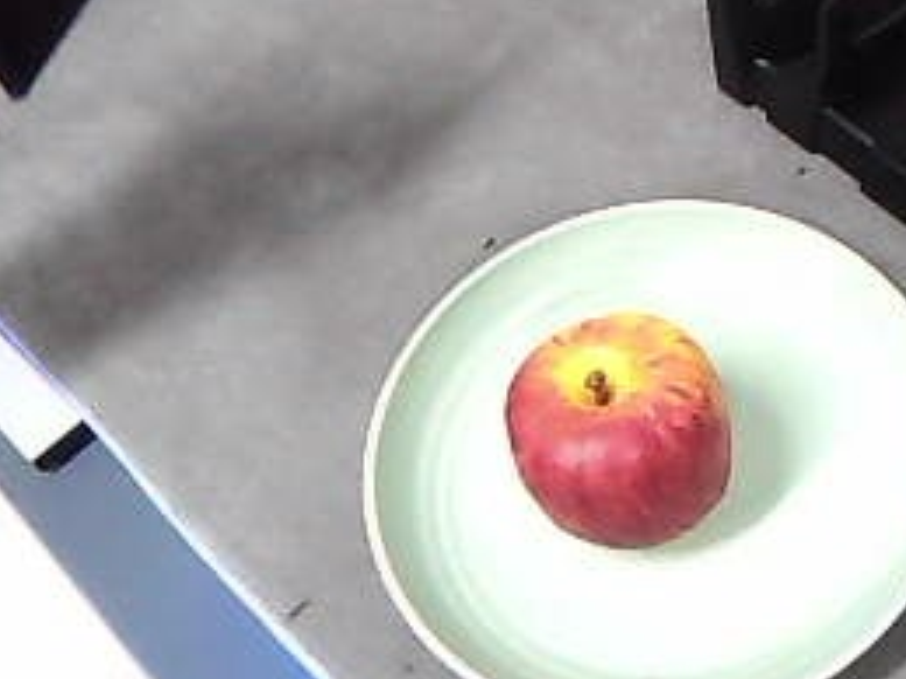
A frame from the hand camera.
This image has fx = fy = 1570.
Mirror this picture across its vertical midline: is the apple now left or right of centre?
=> left
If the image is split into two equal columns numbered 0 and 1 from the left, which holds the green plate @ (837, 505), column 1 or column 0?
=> column 1
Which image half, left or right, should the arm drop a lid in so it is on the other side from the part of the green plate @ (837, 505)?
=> left
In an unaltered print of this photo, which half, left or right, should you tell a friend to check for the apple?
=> right
